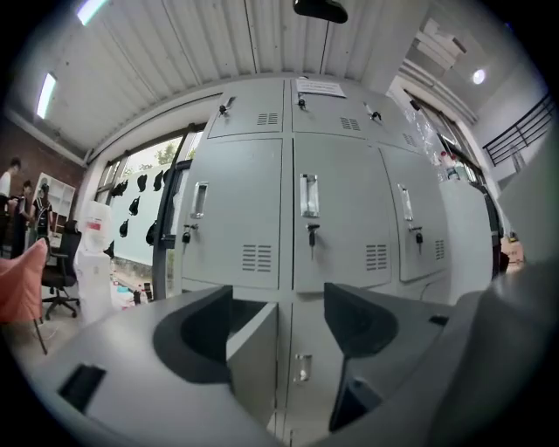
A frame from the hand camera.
<question>Can you tell me whether the spot at pixel (171, 184) or the spot at pixel (373, 239) is closer to the camera?</question>
<answer>the spot at pixel (373, 239)</answer>
<question>distance camera the spot at pixel (277, 334)</question>
<answer>roughly 252 mm</answer>
<question>I need the actual distance from the spot at pixel (265, 199) to the spot at pixel (277, 334), not the on-screen one.</question>
<answer>roughly 326 mm</answer>
<question>From this vantage point, how far off is the spot at pixel (293, 216)?</question>
<answer>roughly 310 mm</answer>
<question>I want to know how far the spot at pixel (241, 252) is from the camera.</question>
<answer>roughly 294 mm</answer>
<question>Estimate the true distance between the spot at pixel (171, 184) and the spot at pixel (241, 252).</question>
<answer>roughly 1463 mm</answer>
<question>what is distance of the spot at pixel (265, 199) to the camera</question>
<answer>roughly 319 mm</answer>
